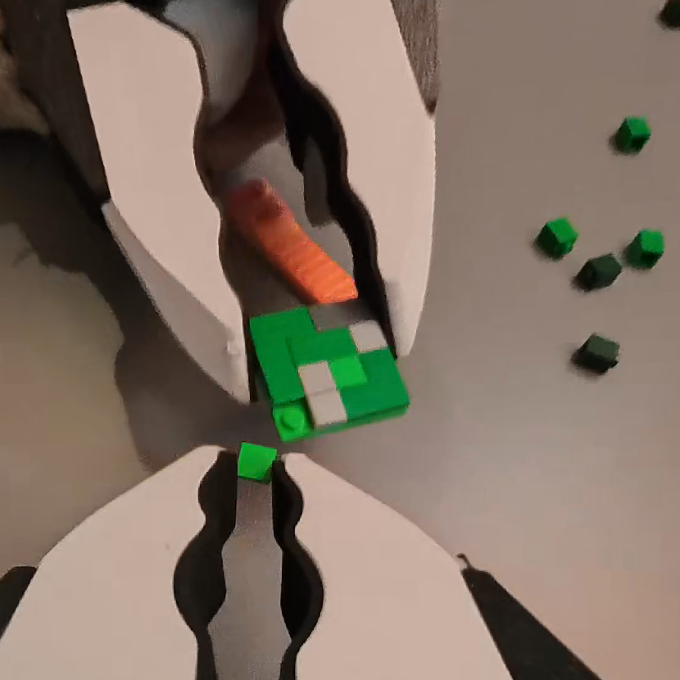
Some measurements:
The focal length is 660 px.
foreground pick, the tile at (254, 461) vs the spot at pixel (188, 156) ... The tile at (254, 461)
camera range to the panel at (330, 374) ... 16.2 cm
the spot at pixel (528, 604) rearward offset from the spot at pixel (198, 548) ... 9.4 cm
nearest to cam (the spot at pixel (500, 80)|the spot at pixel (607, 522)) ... The spot at pixel (607, 522)
